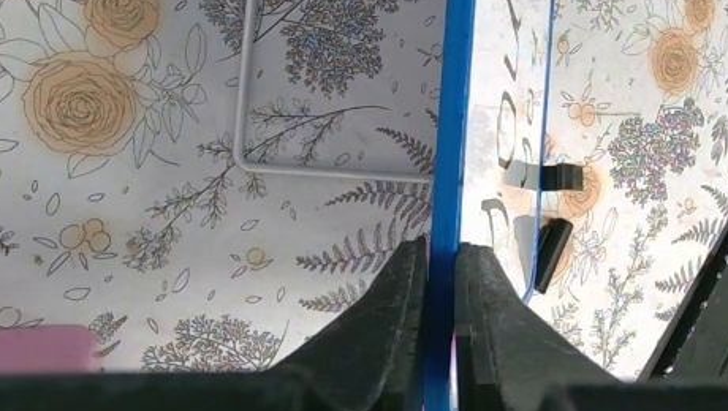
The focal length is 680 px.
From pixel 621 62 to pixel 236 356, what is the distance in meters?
0.263

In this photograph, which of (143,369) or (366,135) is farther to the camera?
(366,135)

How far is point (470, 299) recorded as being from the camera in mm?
102

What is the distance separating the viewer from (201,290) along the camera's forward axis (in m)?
0.304

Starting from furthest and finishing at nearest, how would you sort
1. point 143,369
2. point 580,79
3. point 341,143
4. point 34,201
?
point 580,79 > point 341,143 > point 143,369 > point 34,201

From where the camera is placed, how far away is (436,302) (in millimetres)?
117

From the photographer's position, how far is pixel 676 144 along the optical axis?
0.404 meters

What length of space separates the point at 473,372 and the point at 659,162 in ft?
1.206

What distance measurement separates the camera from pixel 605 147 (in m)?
0.382

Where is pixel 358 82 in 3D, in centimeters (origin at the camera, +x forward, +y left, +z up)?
(32.0, 0.2, 5.8)

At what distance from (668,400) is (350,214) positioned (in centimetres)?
29.5

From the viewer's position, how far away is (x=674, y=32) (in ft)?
1.294

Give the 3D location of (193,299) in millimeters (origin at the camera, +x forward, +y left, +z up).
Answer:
(303, 71, -40)

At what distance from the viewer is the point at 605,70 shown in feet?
1.236

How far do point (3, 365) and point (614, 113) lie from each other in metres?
0.321

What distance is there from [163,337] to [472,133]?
202 mm

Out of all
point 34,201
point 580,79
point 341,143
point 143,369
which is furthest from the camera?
point 580,79

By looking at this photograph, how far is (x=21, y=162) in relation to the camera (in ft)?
0.900

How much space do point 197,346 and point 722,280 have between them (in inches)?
13.15

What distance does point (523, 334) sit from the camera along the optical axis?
89 millimetres

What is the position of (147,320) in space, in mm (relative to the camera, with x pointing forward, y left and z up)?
(297, 88, -47)

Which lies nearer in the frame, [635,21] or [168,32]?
[168,32]

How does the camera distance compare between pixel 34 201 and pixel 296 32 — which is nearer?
pixel 34 201
